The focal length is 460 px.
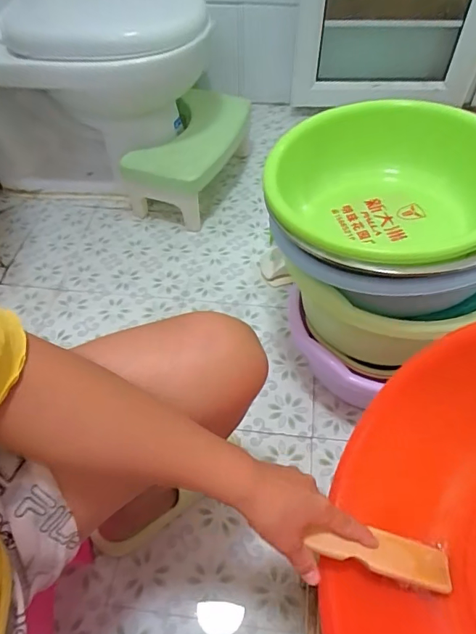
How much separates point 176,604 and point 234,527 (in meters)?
0.140

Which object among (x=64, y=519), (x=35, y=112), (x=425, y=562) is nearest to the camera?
(x=64, y=519)

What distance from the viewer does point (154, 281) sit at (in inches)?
43.53

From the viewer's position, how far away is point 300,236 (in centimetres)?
58.8

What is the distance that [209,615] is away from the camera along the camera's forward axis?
67.6 centimetres

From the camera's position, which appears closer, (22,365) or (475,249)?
(22,365)

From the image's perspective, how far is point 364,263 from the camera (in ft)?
1.780

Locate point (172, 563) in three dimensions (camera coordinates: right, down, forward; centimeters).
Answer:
(-10.4, 38.9, 72.2)

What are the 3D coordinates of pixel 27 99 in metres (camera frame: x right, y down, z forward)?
(-0.550, -0.569, 1.193)

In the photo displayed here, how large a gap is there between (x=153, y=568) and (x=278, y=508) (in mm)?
442

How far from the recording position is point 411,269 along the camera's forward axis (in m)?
0.532

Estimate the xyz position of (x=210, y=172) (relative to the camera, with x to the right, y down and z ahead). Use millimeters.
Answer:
(-68, -350, 1107)

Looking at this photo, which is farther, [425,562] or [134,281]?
[134,281]

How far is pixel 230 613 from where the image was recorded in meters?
0.676

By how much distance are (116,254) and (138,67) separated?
43.7 cm

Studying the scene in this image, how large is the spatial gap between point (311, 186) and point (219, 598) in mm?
664

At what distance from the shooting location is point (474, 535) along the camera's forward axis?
0.493 meters

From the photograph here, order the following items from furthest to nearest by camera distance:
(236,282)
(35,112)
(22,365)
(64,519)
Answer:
(35,112) > (236,282) > (64,519) > (22,365)

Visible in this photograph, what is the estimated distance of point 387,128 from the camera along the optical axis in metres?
0.715

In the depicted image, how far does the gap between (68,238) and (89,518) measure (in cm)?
95.4

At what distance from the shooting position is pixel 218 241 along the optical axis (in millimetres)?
1179

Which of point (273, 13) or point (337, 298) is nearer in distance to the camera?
point (337, 298)

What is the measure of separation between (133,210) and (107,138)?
0.222m
